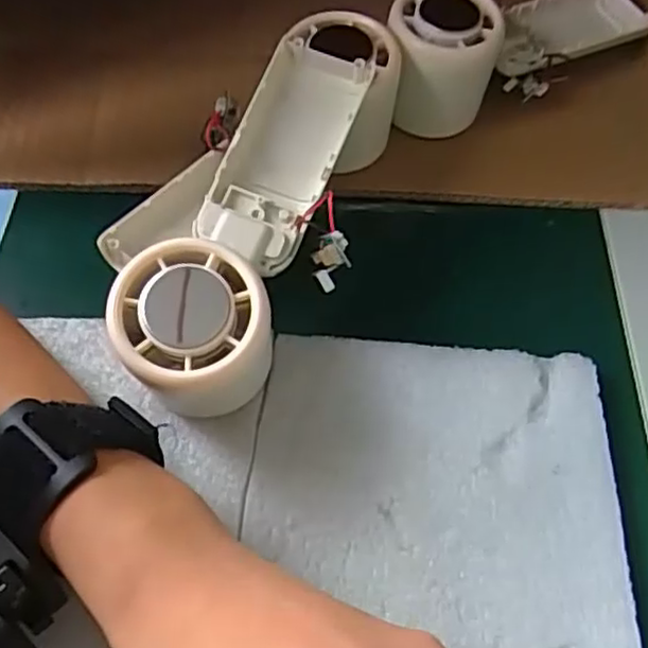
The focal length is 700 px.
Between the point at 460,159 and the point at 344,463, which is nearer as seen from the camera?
the point at 344,463

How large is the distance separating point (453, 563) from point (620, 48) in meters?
0.318

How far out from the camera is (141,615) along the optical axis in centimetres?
17.6

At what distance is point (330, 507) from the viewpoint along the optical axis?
0.266 m

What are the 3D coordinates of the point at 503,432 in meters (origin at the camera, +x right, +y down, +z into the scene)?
(0.073, 0.045, 0.285)

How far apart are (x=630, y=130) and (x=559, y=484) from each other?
216mm

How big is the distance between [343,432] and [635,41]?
0.298 meters

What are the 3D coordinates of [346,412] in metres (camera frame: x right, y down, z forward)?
(0.009, 0.037, 0.287)

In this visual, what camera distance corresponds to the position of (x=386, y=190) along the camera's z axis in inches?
14.23

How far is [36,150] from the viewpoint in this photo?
14.07 inches

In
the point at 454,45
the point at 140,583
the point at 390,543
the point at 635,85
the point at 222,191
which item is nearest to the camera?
the point at 140,583

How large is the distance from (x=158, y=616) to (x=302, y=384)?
0.131m

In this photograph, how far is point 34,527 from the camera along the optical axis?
203 millimetres

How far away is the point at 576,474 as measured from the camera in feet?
0.909

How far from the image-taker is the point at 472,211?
364 mm

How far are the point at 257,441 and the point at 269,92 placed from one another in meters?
0.148

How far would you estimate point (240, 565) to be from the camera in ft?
0.636

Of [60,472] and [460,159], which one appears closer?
[60,472]

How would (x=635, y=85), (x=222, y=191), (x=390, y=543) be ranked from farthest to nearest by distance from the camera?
(x=635, y=85) → (x=222, y=191) → (x=390, y=543)

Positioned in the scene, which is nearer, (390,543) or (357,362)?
(390,543)

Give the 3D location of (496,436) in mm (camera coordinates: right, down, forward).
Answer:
(70, 46, 284)

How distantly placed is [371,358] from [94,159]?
17.3 cm

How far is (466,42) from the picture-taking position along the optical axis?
1.118ft
